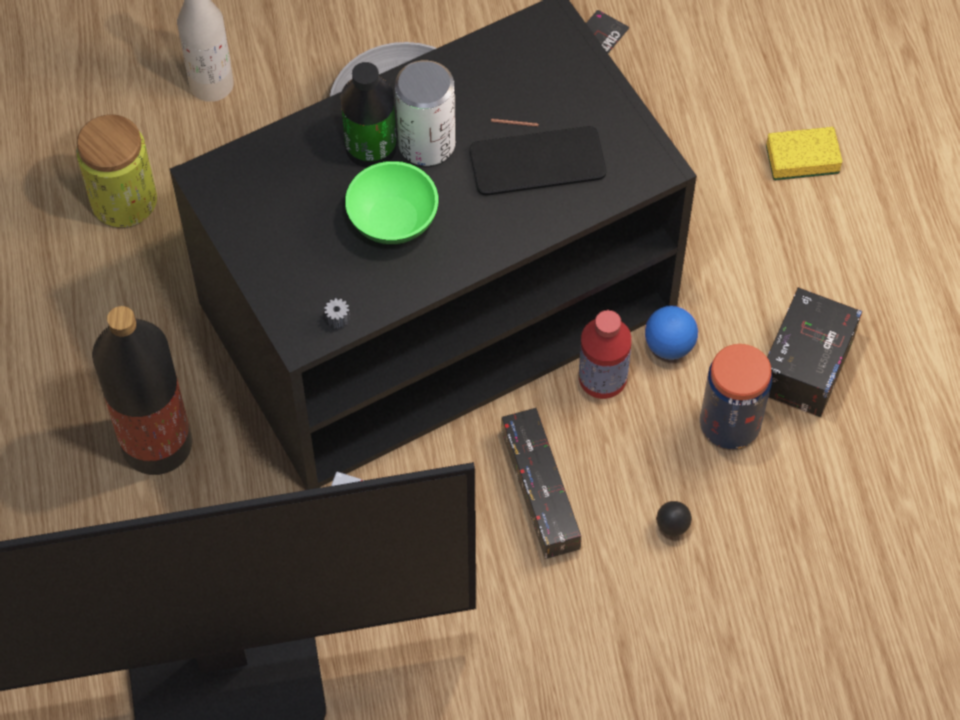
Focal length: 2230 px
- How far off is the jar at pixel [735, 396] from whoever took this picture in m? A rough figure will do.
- about 2.6 m
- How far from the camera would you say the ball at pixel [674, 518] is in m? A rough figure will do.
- about 2.7 m
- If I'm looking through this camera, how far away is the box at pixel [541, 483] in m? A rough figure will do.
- about 2.7 m
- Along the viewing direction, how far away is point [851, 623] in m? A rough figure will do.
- about 2.6 m
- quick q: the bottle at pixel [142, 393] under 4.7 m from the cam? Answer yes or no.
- yes
